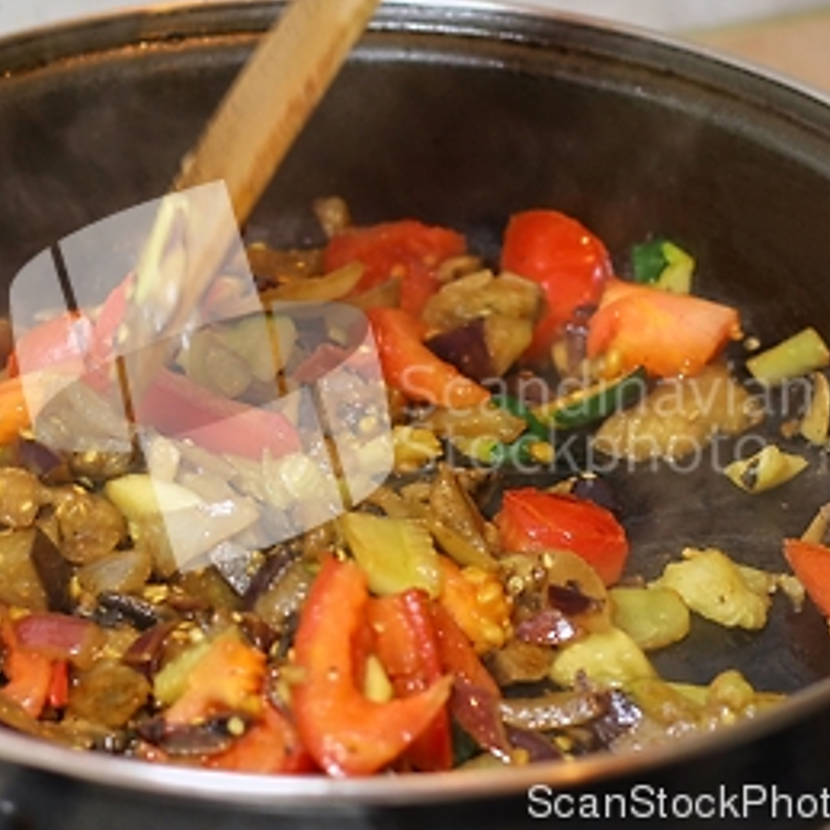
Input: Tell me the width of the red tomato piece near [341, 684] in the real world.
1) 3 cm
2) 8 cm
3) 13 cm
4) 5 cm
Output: 1
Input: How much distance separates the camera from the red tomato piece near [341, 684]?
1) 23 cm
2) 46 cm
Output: 2
